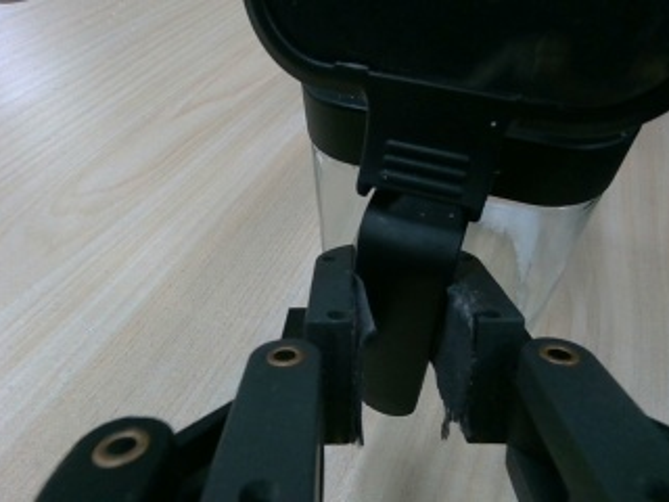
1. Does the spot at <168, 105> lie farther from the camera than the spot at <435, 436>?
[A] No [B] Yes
B
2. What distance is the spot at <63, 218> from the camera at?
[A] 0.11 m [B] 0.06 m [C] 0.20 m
C
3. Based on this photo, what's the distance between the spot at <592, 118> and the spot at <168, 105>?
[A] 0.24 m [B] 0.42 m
A
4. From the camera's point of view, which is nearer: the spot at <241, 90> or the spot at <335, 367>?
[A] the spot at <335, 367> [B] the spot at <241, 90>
A
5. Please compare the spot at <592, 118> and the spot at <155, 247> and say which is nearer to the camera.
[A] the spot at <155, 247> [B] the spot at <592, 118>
B
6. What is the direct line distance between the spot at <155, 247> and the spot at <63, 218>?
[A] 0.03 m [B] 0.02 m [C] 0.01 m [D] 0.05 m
D
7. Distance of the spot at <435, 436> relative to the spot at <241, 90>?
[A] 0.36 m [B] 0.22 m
B
